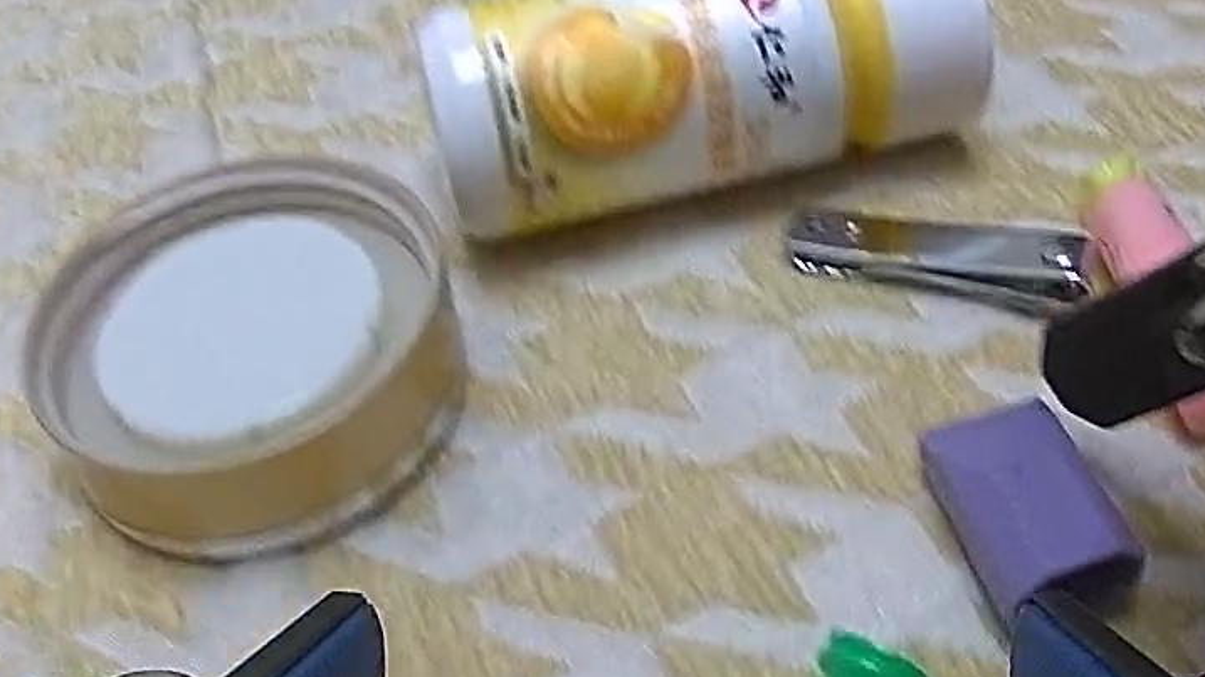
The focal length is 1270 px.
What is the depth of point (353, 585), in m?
0.191
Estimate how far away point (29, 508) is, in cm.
20.3
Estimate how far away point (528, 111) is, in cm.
21.7
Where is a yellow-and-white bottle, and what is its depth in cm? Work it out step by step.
Position in the image: (585, 99)
Endpoints: (436, 131), (988, 13)
Size in the image = √((988 − 436)² + (131 − 13)²) = 564 px
True size ≈ 10.6 cm
Distance from the camera = focal length × true size / size in the image = 1270 × 10.6 / 564 = 23.9 cm
